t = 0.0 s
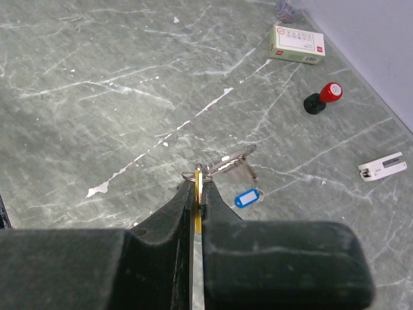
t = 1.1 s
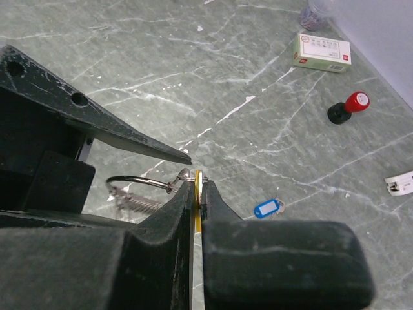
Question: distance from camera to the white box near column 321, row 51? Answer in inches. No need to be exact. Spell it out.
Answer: Twenty inches

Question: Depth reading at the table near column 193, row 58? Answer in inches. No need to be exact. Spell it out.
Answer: Nineteen inches

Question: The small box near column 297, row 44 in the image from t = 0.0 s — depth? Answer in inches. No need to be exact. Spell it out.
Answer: Twenty inches

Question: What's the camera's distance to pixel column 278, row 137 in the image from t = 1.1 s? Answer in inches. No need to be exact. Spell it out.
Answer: Nineteen inches

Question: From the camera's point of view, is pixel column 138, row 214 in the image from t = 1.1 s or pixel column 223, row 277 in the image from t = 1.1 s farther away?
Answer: Pixel column 138, row 214 in the image from t = 1.1 s

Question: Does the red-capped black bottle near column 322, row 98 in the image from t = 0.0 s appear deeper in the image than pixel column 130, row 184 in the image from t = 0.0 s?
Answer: Yes

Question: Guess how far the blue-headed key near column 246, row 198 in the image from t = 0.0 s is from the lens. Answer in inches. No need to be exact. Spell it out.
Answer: Eighteen inches

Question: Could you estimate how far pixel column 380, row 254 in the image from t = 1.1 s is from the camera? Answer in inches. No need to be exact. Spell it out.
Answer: Eighteen inches

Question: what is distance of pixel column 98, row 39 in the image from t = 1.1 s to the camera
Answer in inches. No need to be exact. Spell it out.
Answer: Nineteen inches

